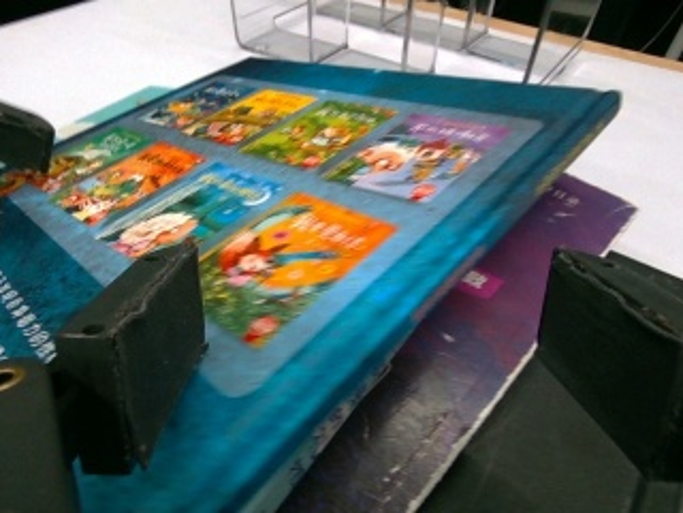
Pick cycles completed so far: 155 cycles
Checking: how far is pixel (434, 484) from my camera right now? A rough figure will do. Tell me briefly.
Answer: Maybe 11 cm.
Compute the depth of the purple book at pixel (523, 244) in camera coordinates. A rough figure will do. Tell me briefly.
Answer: About 16 cm.
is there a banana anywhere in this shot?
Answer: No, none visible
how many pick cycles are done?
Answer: 155 cycles
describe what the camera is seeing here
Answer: Black gripper fingers are in front of a blue book with colorful cover pictures, lying over a purple book on a white table with clear plastic holders behind.
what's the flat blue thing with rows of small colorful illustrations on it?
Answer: A hardcover book
